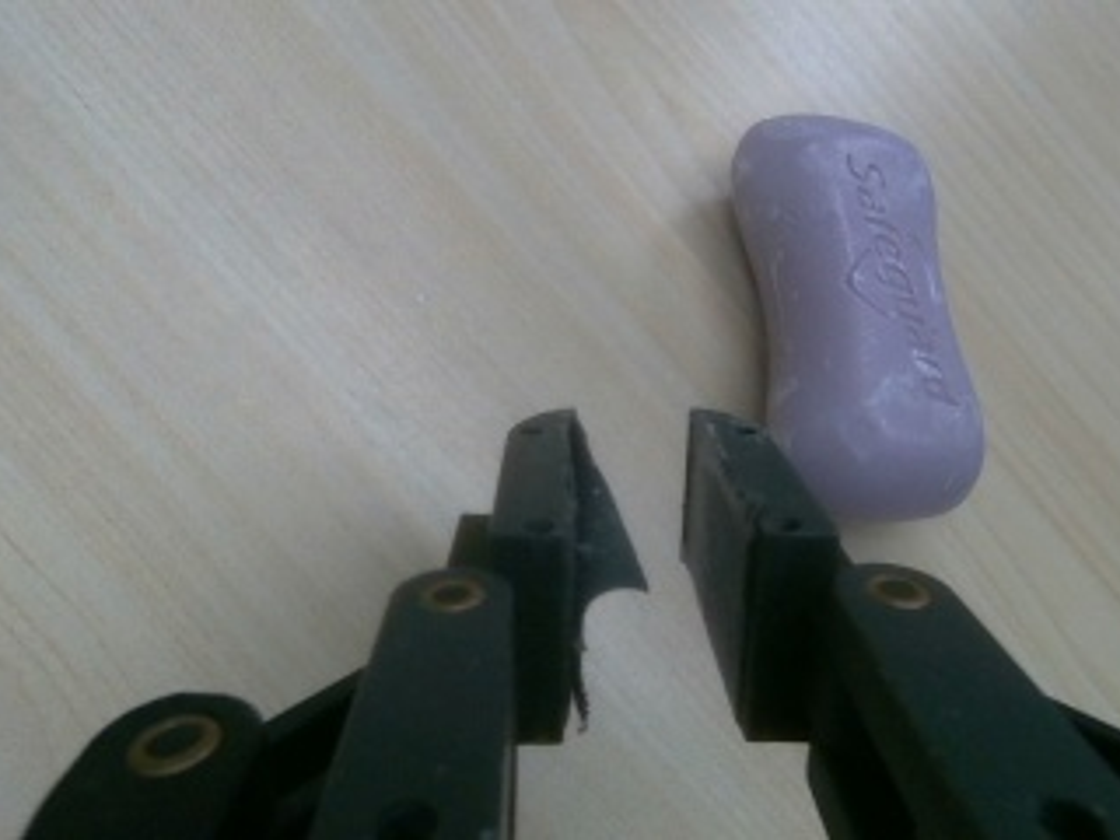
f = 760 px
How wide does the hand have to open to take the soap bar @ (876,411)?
It measures about 3.6 cm.

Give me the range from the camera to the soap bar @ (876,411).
14.7 cm, roughly.

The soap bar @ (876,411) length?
8.8 cm or so.

